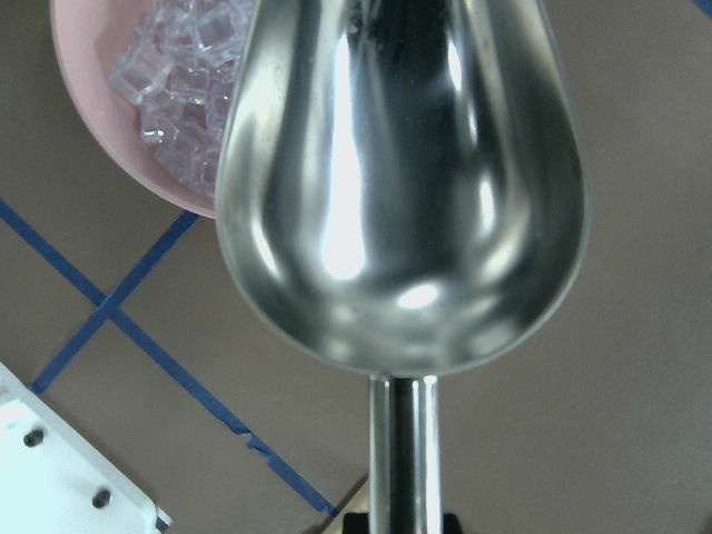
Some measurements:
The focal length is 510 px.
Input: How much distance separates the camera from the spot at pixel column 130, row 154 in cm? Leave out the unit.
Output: 24.7
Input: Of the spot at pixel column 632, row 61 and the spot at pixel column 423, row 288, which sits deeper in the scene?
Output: spot at pixel column 632, row 61
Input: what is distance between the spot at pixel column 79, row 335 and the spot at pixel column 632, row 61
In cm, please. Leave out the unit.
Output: 39.4
